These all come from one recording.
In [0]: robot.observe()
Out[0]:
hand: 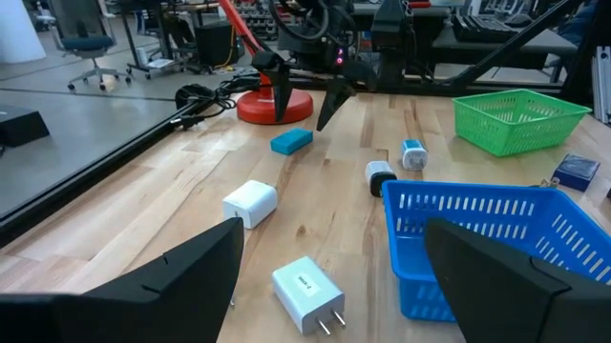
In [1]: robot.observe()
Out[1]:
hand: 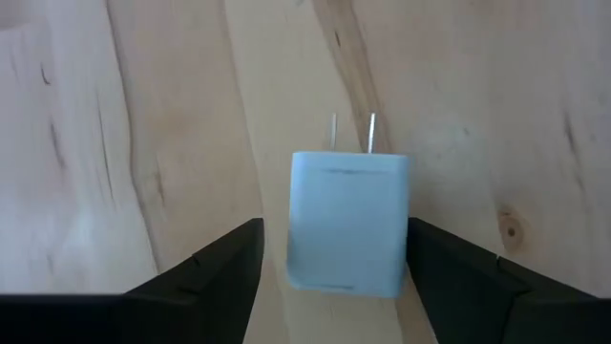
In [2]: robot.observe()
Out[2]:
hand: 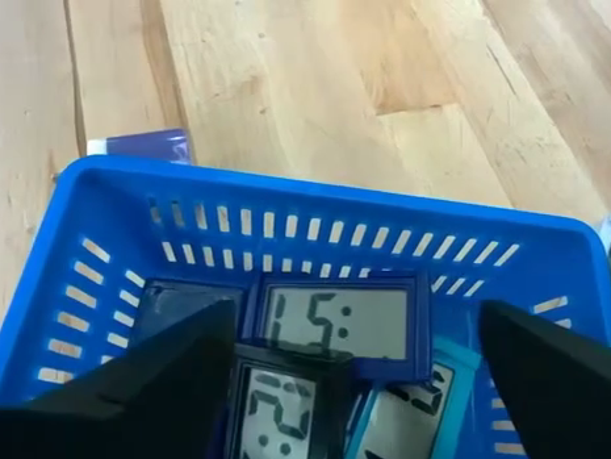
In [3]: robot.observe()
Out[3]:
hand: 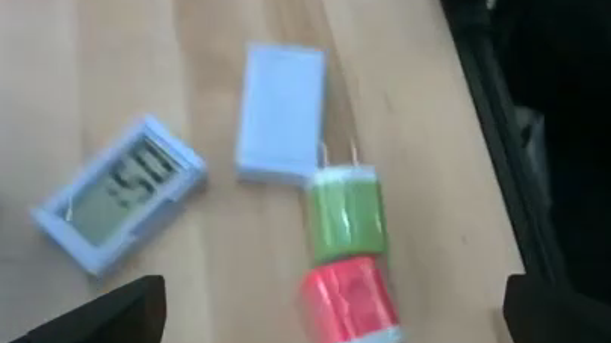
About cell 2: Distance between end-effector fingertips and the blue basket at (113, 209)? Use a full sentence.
Distance from the claw tips to the blue basket at (113, 209) is estimated at 78 mm.

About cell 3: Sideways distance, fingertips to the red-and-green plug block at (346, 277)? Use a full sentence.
With respect to the gripper tips, the lateral displacement of the red-and-green plug block at (346, 277) is 9 mm right.

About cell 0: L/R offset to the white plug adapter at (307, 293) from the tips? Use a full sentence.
Lining my fingers up with the white plug adapter at (307, 293) takes a sideways move of 11 mm left.

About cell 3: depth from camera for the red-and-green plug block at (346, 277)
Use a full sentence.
Seen from the camera, the red-and-green plug block at (346, 277) lies at a depth of 181 mm.

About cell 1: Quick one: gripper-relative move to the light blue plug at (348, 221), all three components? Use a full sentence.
The fingertips will meet the light blue plug at (348, 221) after a gripper-frame move of 2 mm right, 9 mm up and 12 mm back.

